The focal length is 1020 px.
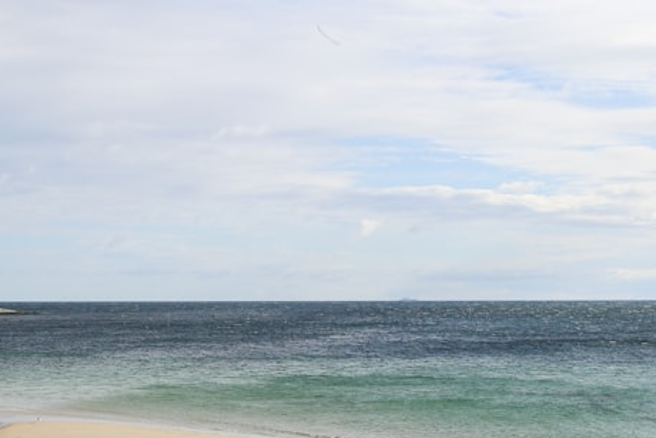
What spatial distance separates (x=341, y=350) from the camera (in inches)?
2935

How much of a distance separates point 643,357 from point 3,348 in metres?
48.5

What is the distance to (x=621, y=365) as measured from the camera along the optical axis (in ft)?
189

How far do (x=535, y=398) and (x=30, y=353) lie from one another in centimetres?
4510

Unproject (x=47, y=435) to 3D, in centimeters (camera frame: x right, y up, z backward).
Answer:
(-938, -735, -3523)

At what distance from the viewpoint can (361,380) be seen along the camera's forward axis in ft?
167

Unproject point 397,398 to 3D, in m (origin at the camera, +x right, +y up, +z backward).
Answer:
(2.98, -7.68, -43.26)

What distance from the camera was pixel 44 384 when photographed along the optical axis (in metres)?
52.8

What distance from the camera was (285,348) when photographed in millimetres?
77378

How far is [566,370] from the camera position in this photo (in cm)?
5525

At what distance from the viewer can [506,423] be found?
36.4 meters

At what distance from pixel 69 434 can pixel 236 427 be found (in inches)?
227

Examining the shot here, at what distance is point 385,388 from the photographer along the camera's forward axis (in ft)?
154

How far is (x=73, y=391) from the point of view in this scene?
4921cm

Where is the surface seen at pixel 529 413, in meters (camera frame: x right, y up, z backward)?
(7.74, -7.46, -38.57)

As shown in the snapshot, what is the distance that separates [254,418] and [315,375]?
49.4 ft

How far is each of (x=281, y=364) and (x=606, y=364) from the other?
63.5 feet
